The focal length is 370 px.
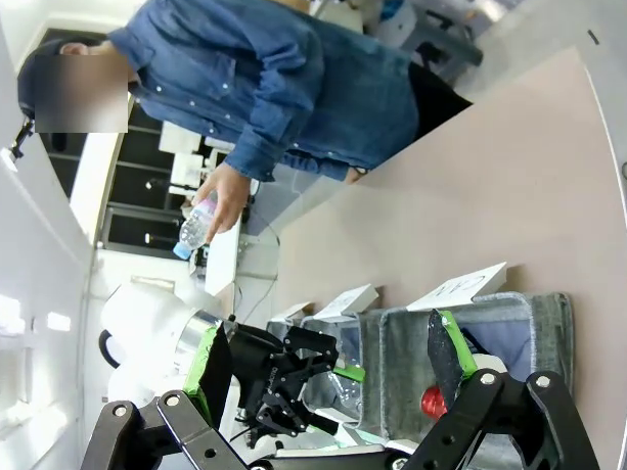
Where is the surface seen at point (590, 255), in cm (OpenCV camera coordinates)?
(33.4, 2.4, 36.3)

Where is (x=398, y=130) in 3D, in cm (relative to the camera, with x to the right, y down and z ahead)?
(20.1, -24.9, 84.9)

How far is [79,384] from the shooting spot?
4.413m

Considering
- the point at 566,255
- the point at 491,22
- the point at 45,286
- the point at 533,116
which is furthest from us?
the point at 45,286

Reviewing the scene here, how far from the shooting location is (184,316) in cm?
45.7

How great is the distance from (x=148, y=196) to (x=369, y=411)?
5913mm

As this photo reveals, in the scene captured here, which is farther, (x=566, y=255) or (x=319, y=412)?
(x=319, y=412)

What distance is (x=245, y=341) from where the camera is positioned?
435mm

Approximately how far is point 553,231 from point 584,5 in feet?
4.581

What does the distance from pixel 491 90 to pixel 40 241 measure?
13.440 feet

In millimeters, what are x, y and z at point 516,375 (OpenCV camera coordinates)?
(274, 189, 428)

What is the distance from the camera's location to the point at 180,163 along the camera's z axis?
17.635 feet

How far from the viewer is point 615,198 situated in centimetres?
33.6

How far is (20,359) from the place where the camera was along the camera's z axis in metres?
2.457

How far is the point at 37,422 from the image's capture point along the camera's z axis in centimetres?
255.5

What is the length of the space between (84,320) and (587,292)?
6.180m

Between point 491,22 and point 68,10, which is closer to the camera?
point 491,22

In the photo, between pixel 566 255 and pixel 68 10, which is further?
pixel 68 10

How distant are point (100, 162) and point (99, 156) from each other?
100 millimetres

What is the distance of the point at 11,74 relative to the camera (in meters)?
2.012

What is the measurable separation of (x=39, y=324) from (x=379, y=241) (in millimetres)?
3818

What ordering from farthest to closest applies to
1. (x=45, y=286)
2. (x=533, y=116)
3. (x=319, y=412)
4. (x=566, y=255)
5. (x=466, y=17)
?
1. (x=45, y=286)
2. (x=466, y=17)
3. (x=319, y=412)
4. (x=533, y=116)
5. (x=566, y=255)

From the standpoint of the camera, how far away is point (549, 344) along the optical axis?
1.118 ft
